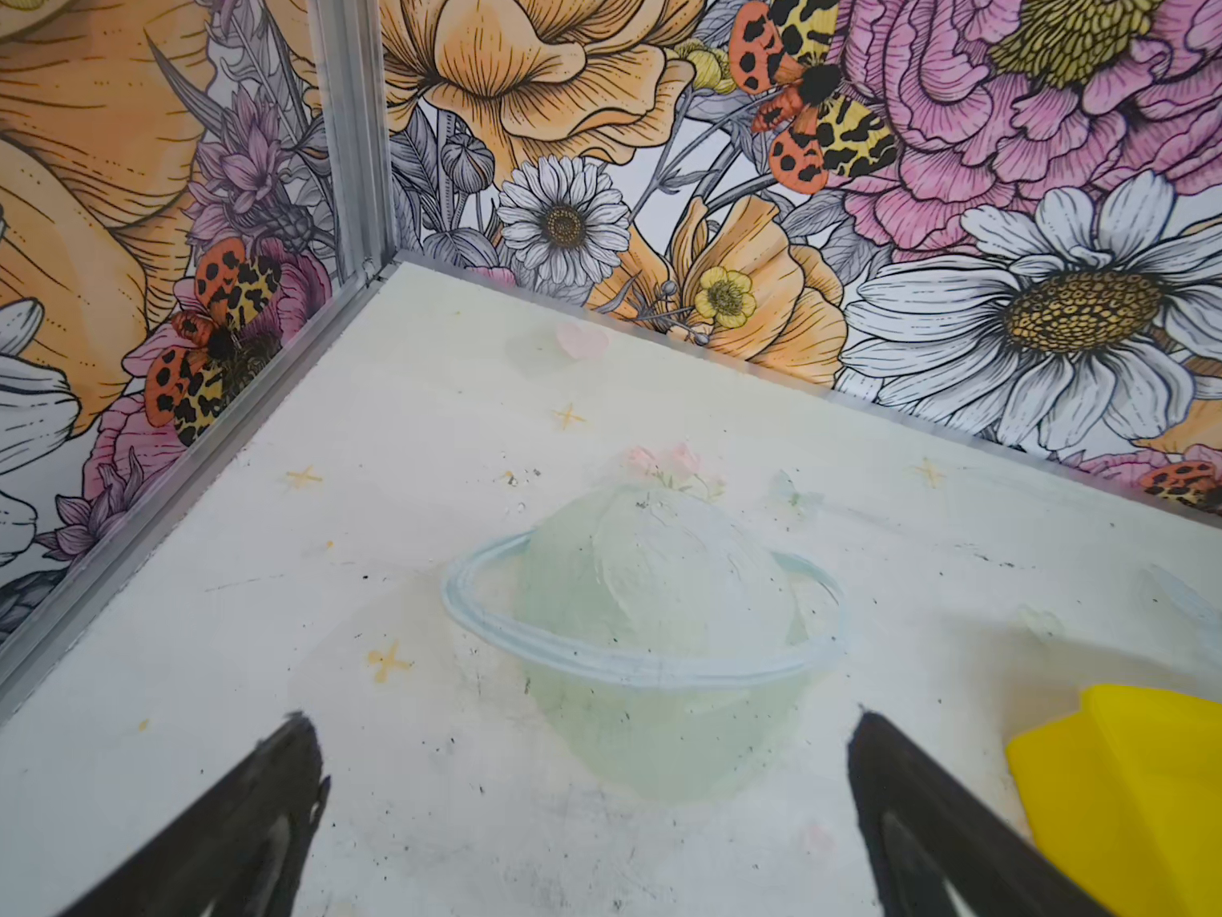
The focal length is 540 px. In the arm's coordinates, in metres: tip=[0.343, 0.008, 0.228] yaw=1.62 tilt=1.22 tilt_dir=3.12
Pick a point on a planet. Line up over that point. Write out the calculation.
Planet: pixel (638, 613)
Going straight down, the gripper lands at: (497, 894)
Error right in the image ≈ 0.076 m
Error up in the image ≈ 0.134 m
Image right, in the arm's axes = (cos(yaw), sin(yaw)) = (cos(1.62), sin(1.62)) = (-0.049, 0.999)
Image up, in the arm's axes = (-sin(yaw), cos(yaw)) = (-0.999, -0.049)
Move = error right × image right + error up × image up = 0.076 × (-0.049, 0.999) + 0.134 × (-0.999, -0.049) = (-0.138, 0.069) m
New position = tip + move = (0.343, 0.008) + (-0.138, 0.069) = (0.205, 0.077) m
Length of the move = √((-0.138)² + 0.069²) = 0.154 m
Lined up already (within 0.02 m)? 0.154 ≥ 0.02, so no
